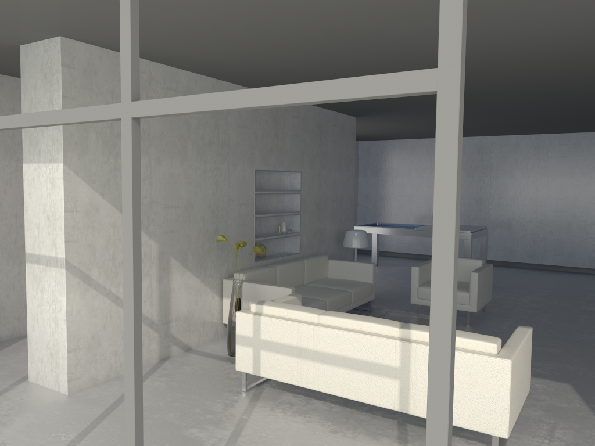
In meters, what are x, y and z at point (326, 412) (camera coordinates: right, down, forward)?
(0.20, 1.27, 3.44)

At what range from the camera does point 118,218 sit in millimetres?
3975

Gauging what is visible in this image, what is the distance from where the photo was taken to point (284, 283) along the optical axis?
5.57 m

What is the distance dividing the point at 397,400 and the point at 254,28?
2473mm

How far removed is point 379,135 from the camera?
10030 millimetres

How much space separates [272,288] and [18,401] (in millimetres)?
2146

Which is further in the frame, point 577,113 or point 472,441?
point 577,113

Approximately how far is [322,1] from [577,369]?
143 inches

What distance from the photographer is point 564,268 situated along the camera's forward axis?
9.31 metres

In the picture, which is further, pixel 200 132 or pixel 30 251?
pixel 200 132

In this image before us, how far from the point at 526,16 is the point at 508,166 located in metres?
7.26

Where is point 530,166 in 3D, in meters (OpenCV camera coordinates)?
(4.30, -1.05, 9.53)

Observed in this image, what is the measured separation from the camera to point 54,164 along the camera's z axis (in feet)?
11.8

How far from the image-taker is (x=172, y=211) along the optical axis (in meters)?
4.45

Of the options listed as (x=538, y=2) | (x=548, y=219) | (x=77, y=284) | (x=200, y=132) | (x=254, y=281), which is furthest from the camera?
(x=548, y=219)

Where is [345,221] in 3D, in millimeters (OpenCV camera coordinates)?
(678, -21, 7288)

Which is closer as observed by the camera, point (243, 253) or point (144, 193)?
point (144, 193)

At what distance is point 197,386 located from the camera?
3855 millimetres

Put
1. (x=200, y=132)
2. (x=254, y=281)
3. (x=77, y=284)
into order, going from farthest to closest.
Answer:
(x=254, y=281) → (x=200, y=132) → (x=77, y=284)

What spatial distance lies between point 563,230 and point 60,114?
9.37 metres

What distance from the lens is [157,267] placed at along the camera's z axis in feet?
14.2

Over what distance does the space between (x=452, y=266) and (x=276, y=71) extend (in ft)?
12.1

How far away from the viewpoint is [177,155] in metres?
4.46
